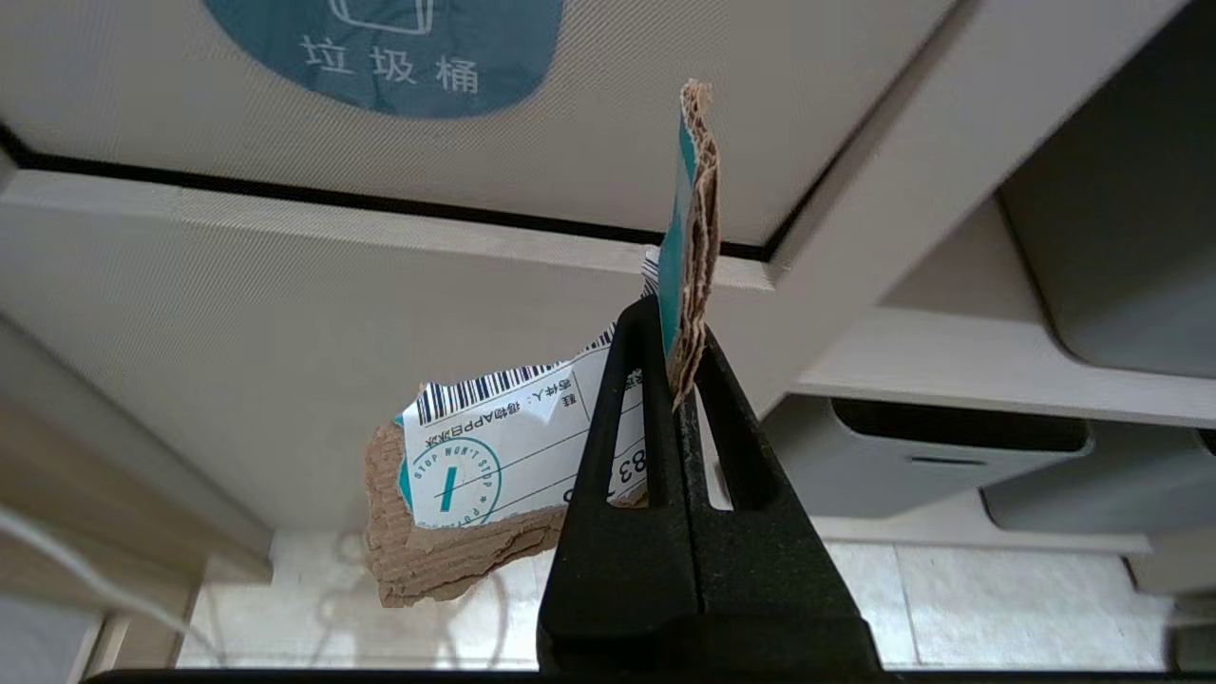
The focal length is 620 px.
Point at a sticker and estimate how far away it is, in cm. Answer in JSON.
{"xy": [411, 58], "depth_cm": 18.3}
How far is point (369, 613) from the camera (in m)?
0.705
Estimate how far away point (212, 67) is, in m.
0.186
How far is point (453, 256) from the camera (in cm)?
25.1
